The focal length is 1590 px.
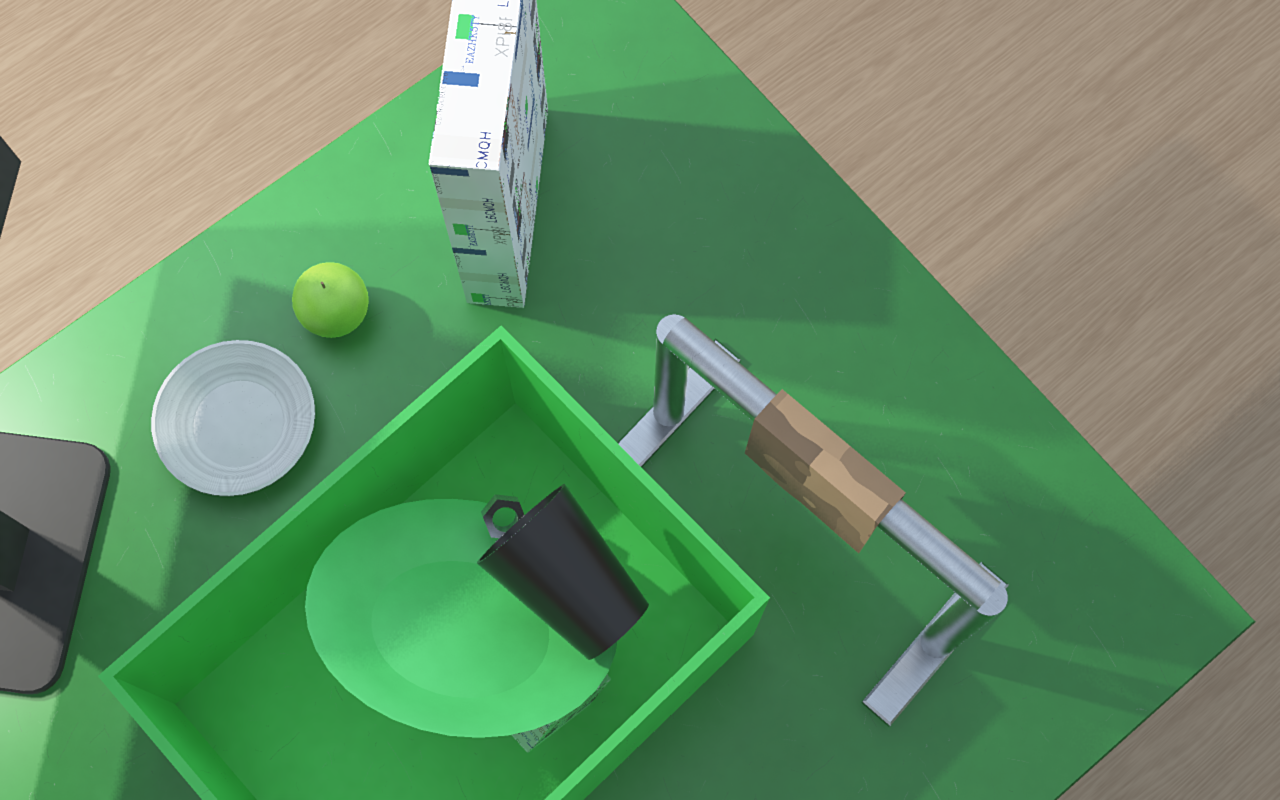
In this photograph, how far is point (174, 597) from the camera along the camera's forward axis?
4.457 ft

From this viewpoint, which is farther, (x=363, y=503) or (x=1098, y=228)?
(x=1098, y=228)

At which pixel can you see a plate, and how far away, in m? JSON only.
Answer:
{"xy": [233, 417], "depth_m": 1.404}

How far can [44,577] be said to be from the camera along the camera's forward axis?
135.3cm

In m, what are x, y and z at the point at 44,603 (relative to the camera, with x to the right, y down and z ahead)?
(-0.505, 0.173, 1.346)

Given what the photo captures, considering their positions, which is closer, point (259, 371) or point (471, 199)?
point (471, 199)

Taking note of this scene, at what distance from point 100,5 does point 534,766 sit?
178.0cm

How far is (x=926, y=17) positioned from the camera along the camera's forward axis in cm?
259.4

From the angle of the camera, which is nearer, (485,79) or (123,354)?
(485,79)

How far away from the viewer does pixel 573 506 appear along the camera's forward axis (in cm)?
119.0

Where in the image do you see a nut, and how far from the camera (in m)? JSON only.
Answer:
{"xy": [497, 505], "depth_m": 1.285}

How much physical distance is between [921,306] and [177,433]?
673mm

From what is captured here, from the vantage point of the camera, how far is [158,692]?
1273mm

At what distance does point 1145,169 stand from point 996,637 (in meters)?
1.38

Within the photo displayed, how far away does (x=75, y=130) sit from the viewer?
8.284 ft

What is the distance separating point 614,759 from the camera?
1.24 metres

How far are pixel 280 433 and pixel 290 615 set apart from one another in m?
0.16

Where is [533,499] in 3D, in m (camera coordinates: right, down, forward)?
(-0.093, 0.087, 1.383)

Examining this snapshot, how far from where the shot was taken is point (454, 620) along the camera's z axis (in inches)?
48.92
